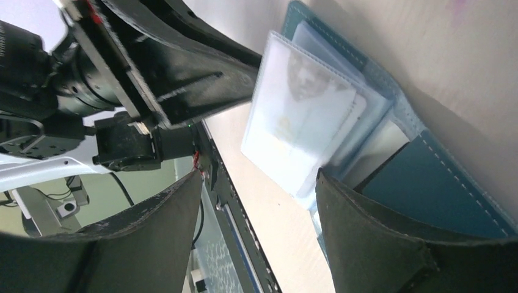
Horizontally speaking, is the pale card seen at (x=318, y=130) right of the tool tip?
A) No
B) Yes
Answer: B
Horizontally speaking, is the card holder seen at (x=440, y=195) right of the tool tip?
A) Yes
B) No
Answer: A
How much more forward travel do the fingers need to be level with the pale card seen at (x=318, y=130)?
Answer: 8 mm
